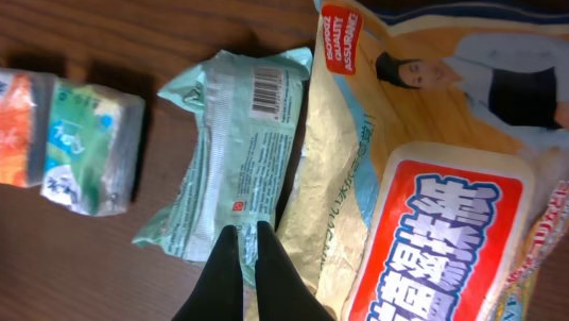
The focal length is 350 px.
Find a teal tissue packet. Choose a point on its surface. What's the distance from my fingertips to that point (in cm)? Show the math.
Where the fingertips would meet: at (237, 254), depth ≈ 9.5 cm
Teal tissue packet: at (239, 91), depth ≈ 15.6 cm
Forward = object depth − fingertip depth = 15.6 − 9.5 = 6.1 cm
Right of the fingertips ≈ 0.1 cm
Down from the fingertips ≈ -5.1 cm
Total distance = √(forward² + right² + down²) = √(6.1² + 0.1² + (-5.1)²) = 8.0 cm
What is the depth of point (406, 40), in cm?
13.1
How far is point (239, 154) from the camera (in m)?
0.157
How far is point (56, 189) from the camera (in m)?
0.198
